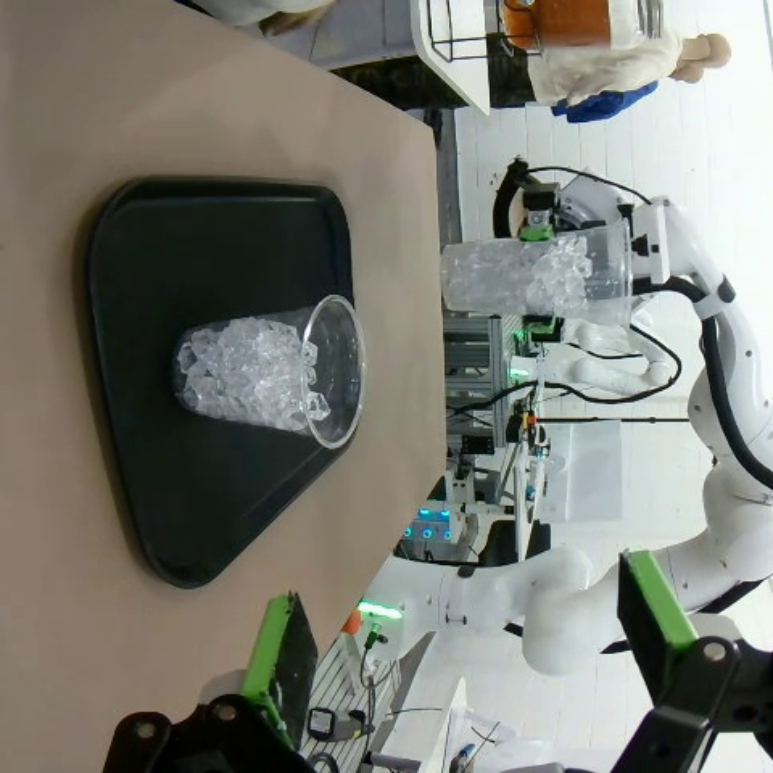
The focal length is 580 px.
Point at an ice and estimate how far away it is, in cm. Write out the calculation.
Location: (243, 366)
Opposite edges: (246, 421), (264, 318)
Size in pixels = sqrt((264 - 246)^2 + (421 - 318)^2) = 105 px
True size ≈ 6.3 cm
Depth = focal length * true size / size in pixels = 580 * 6.3 / 105 = 34.8 cm
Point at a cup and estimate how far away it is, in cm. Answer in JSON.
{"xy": [285, 371], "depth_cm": 32.0}
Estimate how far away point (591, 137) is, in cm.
336.8
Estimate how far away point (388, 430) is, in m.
0.749
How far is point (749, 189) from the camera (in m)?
3.142
